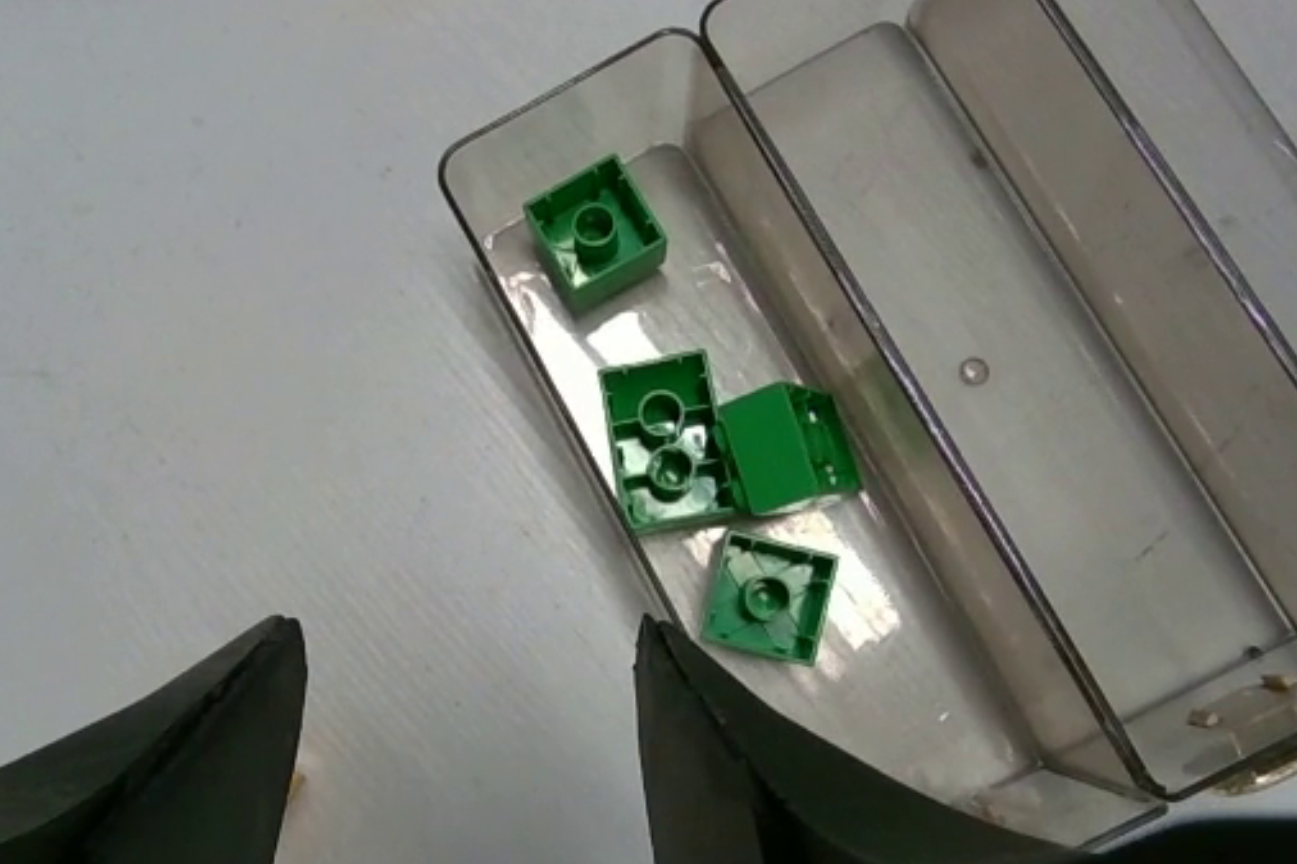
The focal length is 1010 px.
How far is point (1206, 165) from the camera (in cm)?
29.9
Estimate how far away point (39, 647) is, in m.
0.329
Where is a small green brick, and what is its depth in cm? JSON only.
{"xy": [593, 224], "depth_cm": 30.6}
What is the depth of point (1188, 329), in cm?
26.6
